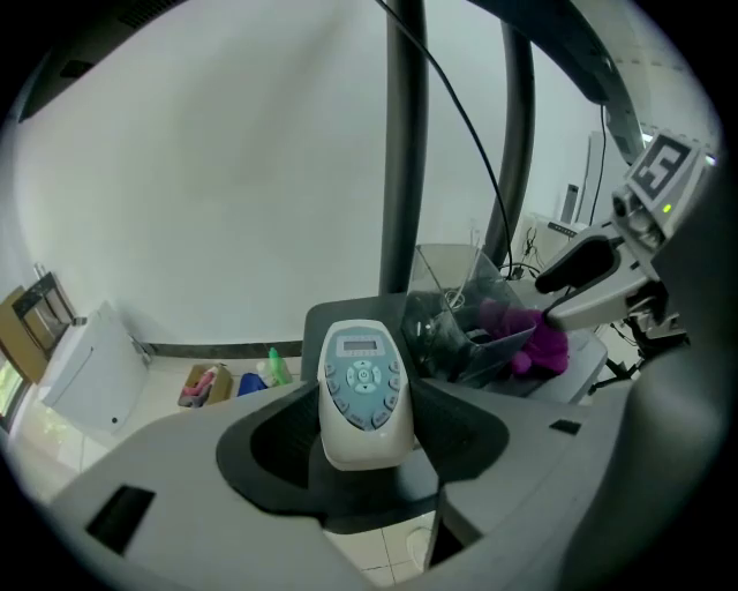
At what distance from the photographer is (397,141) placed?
16.2 cm

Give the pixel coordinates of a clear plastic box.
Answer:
(462,312)

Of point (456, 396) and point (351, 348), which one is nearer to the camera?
point (456, 396)

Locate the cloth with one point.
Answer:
(534, 335)

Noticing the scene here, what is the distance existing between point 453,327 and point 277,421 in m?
0.115

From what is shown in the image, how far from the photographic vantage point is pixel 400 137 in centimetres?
15.8

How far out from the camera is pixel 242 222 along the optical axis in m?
0.498

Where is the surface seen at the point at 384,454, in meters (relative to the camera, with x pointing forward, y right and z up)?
(0.066, 0.008, -0.078)

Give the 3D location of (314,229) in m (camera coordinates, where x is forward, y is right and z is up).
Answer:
(0.572, -0.188, 0.223)

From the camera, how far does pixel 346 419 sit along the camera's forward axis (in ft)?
0.237

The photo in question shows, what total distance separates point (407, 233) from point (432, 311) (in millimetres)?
127

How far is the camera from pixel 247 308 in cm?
68.7

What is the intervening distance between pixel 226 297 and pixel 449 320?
0.846 metres

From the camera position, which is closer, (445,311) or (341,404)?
(341,404)

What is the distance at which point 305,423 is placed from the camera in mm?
70

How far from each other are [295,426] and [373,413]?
0.036m

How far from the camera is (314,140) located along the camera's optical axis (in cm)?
41.7

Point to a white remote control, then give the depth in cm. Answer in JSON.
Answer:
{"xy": [363, 387], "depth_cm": 8.3}

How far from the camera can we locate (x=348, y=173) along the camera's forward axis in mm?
491
